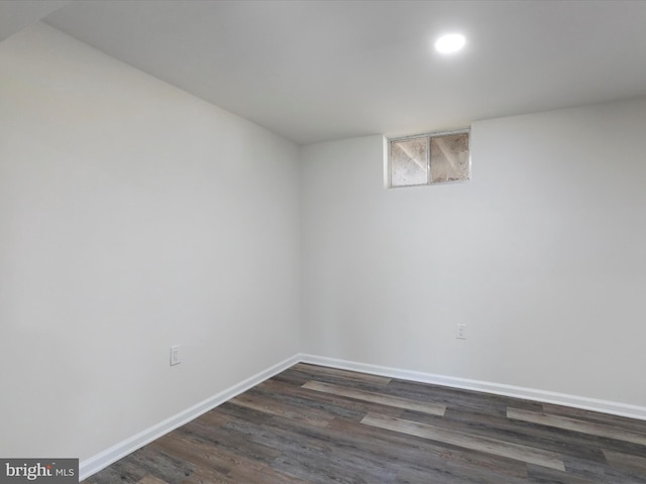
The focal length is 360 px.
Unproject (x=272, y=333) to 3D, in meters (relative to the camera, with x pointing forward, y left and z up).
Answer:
(3.55, 0.51, -0.91)

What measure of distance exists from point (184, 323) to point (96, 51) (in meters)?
1.79

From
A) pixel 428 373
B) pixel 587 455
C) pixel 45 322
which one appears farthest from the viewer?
pixel 428 373

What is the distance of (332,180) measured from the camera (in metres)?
3.82

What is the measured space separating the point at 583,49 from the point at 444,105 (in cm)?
97

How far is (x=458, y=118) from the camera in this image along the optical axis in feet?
10.3

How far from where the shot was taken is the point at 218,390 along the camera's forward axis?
2891 mm

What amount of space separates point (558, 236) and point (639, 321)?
0.81 m

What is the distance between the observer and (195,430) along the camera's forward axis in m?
2.47

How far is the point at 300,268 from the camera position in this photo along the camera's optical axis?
4.01 metres

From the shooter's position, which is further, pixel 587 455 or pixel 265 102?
pixel 265 102

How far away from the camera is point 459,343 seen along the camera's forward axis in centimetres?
323

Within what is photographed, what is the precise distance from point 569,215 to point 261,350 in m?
2.90

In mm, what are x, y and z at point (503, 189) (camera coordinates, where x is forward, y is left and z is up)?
(3078, -1557, 458)

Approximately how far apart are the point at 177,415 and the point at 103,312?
970 millimetres

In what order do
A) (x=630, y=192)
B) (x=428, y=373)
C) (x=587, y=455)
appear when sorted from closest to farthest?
1. (x=587, y=455)
2. (x=630, y=192)
3. (x=428, y=373)

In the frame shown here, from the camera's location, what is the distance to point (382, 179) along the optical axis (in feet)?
11.7

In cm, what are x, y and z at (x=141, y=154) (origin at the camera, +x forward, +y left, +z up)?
(229, 116, 56)

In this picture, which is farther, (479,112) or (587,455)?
(479,112)

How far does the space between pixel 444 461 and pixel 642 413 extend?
1.72 m

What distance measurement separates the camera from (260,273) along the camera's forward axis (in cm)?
340

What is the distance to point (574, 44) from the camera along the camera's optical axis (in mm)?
1963

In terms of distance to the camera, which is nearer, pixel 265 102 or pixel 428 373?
pixel 265 102
